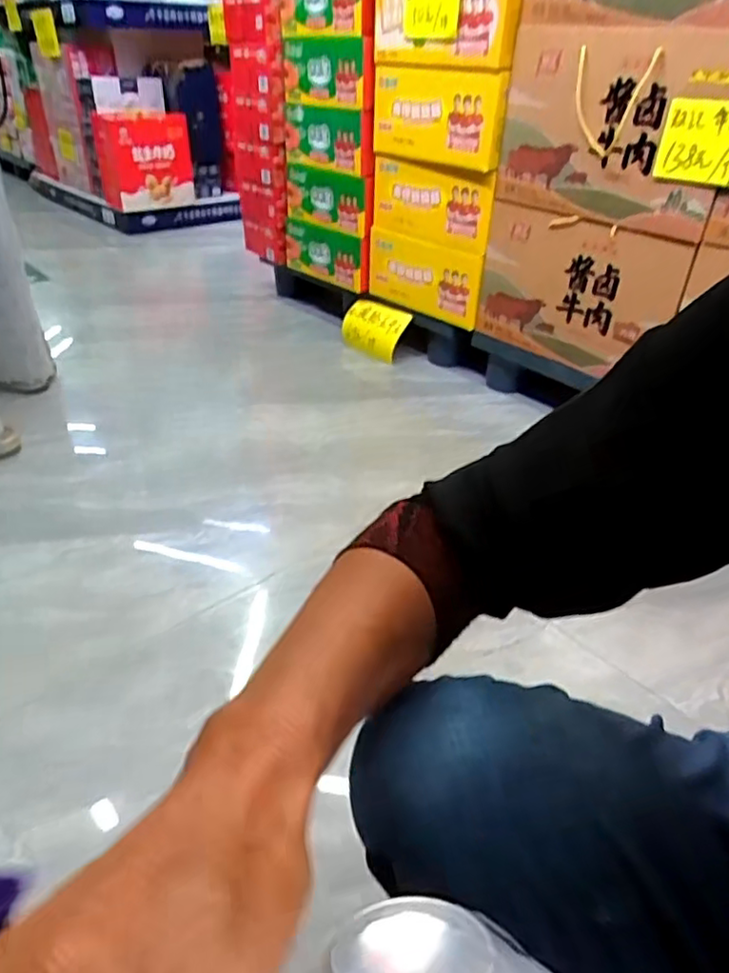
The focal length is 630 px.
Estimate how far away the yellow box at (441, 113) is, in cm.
126.3
